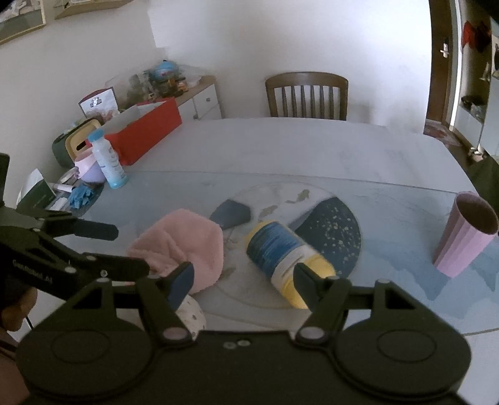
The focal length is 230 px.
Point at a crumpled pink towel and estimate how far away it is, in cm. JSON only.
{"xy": [184, 243], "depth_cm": 29.1}
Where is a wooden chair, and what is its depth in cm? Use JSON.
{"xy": [307, 97], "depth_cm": 117.6}
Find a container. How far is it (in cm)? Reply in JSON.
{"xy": [281, 252], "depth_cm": 24.5}
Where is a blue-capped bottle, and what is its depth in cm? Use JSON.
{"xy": [108, 162], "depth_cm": 48.3}
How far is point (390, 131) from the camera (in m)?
0.538
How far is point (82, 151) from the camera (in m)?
0.662
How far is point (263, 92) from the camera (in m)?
1.233
